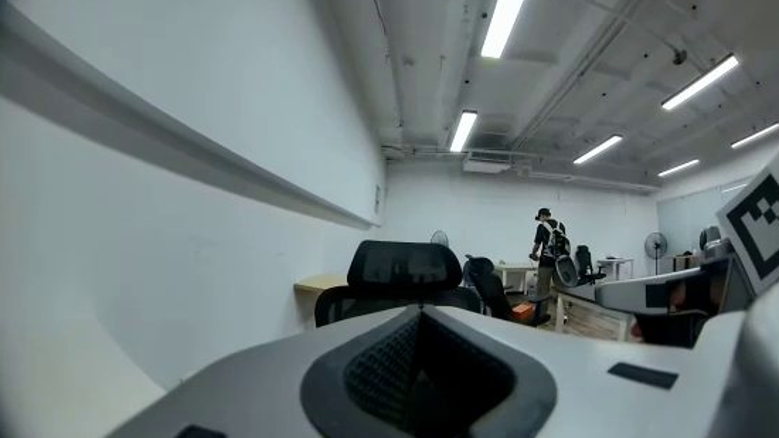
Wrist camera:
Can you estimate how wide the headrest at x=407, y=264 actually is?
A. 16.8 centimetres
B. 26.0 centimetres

A

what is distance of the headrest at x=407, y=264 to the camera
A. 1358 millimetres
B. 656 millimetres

B

